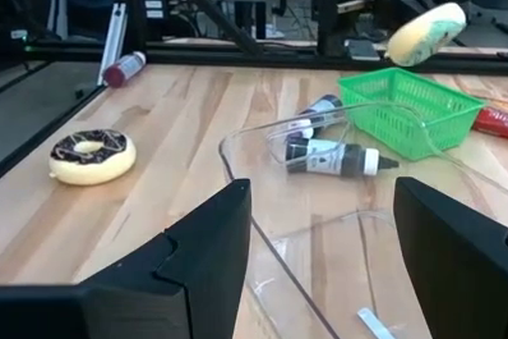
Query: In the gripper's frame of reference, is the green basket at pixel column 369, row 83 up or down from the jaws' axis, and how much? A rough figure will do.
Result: Down by 8 centimetres
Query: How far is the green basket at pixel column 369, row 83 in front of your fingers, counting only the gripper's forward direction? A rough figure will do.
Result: About 43 centimetres
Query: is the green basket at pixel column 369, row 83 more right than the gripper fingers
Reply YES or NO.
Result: YES
